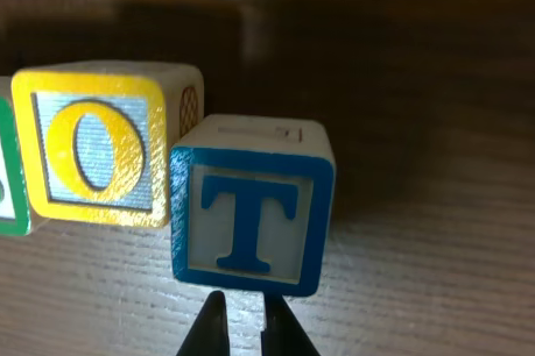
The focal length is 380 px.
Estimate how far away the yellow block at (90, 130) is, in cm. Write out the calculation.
Actual size ≈ 2.9 cm
Opposite edges: (90, 73), (90, 221)
Size in the image = 221 - 73 = 148 px
Depth = focal length · actual size / size in the image = 380 · 2.9 / 148 = 7.4 cm
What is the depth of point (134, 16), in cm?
9.1
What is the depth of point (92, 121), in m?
0.069
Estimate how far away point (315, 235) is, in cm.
6.9
